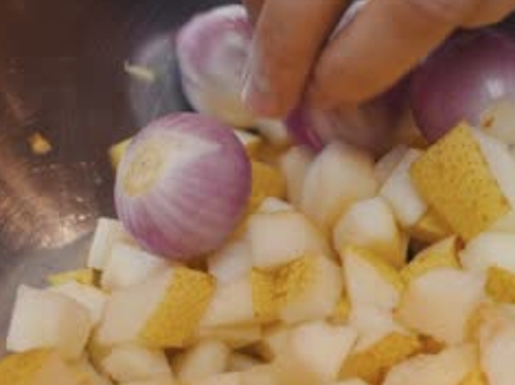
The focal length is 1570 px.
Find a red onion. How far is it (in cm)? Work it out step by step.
Position in the image: (356, 119)
Opposite edges: (318, 149), (402, 79)
Size in the image = sqrt((402 - 318)^2 + (149 - 79)^2) = 109 px
Actual size: about 2.5 cm
Depth = focal length * actual size / size in the image = 1570 * 2.5 / 109 = 36.0 cm
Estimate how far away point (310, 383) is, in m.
0.325
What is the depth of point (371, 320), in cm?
33.1
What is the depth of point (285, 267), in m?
0.345
